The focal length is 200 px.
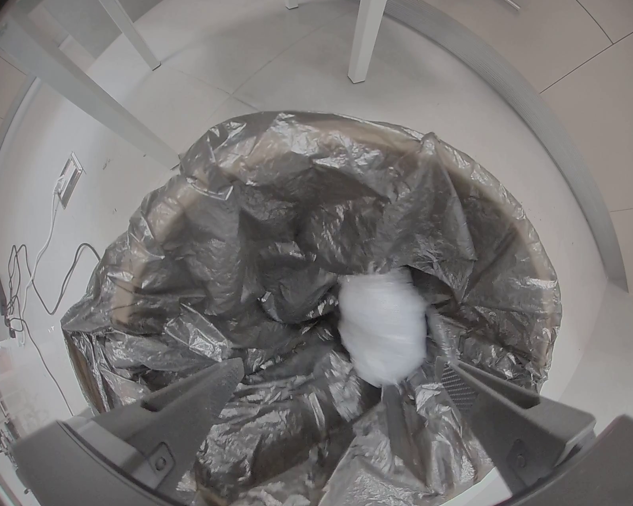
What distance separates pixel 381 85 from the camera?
0.319m

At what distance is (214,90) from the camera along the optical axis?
12.51 inches

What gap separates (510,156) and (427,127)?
0.226m

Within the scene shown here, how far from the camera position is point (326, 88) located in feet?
1.044

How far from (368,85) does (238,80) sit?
0.826 feet

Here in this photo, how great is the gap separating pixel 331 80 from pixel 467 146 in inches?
11.63

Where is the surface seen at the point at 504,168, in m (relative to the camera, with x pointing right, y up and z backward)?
(0.398, 0.187, -0.317)

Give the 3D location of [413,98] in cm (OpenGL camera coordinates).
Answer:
(18.3, 30.6, -31.9)

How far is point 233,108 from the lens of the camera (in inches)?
12.47

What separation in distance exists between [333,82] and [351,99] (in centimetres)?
5.1

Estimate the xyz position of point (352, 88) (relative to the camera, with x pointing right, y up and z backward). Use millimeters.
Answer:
(62, 308, -319)

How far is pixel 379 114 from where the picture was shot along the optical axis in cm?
31.8

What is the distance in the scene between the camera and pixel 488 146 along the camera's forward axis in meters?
0.318

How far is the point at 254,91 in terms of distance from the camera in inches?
12.51

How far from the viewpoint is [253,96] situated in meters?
0.317
